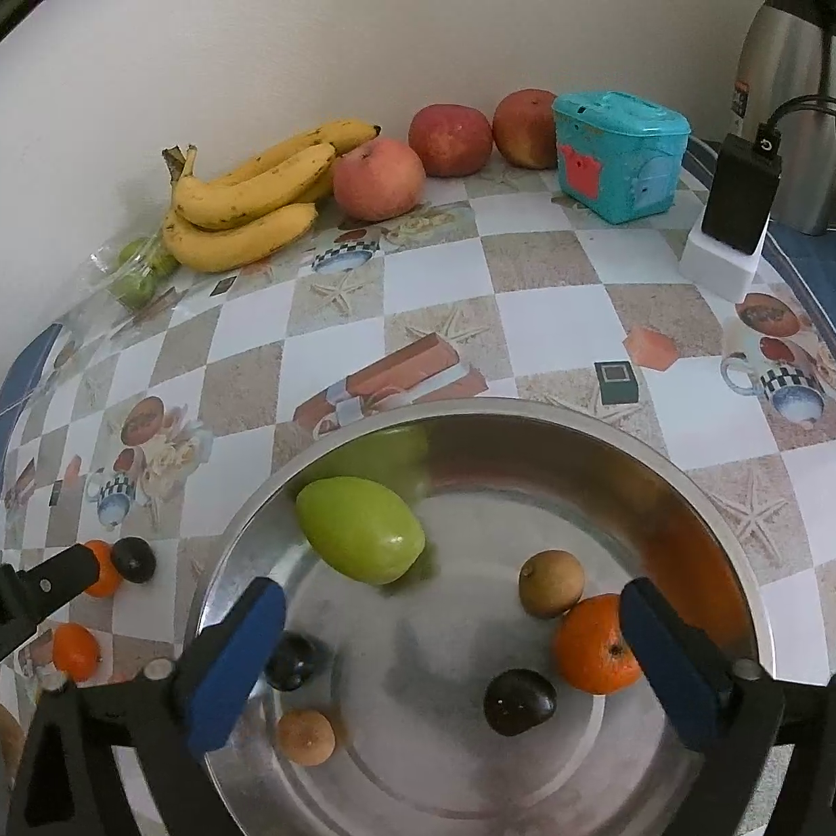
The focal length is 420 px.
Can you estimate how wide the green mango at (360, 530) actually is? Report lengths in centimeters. 5.3
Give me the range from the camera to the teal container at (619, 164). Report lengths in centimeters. 20.0
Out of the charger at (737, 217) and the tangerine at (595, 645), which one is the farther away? charger
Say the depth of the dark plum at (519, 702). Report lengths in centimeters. 12.9
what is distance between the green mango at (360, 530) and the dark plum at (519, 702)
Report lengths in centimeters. 8.7
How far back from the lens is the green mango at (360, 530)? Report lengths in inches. 6.0
